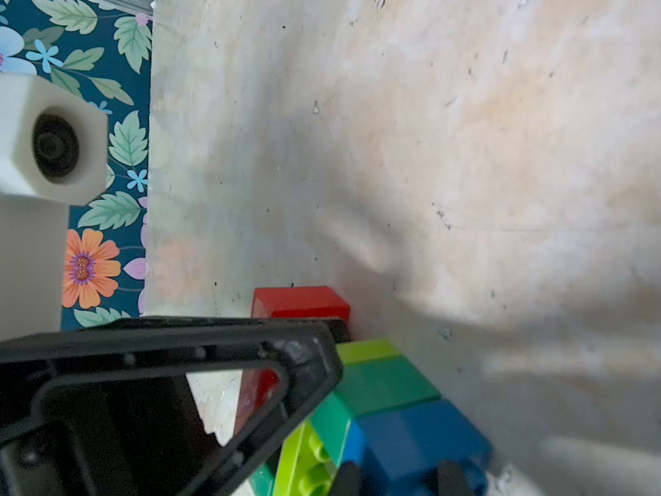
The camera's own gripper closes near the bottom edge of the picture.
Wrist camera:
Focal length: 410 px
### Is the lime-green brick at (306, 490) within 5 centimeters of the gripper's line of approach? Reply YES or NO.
YES.

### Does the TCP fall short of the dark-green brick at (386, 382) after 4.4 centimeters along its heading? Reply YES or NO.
NO.

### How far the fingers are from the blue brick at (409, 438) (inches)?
Approx. 0.4 inches.

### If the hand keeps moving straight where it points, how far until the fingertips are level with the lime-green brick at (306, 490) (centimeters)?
Approx. 1.4 centimeters.

